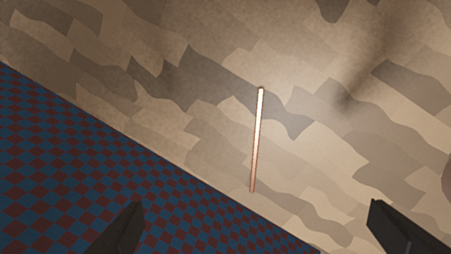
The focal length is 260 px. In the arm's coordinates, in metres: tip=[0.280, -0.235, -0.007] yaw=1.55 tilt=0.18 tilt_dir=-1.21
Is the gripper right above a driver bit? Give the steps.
Driver bit: at (256, 138)
Where the gripper would land: (263, 133)
Error right in the picture ≈ -0.004 m
Error up in the picture ≈ -0.002 m
Picture right, in the arm's axes = (cos(yaw), sin(yaw)) = (cos(1.55), sin(1.55)) = (0.021, 1.000)
Picture up, in the arm's axes = (-sin(yaw), cos(yaw)) = (-1.000, 0.021)
Move = error right × picture right + error up × picture up = -0.004 × (0.021, 1.000) + (-0.002) × (-1.000, 0.021) = (0.002, -0.004) m
New position = tip + move = (0.280, -0.235) + (0.002, -0.004) = (0.282, -0.239) m
Length of the move = √(0.002² + (-0.004)²) = 0.004 m
Lined up (within 0.02 m)? 0.004 < 0.02, so yes
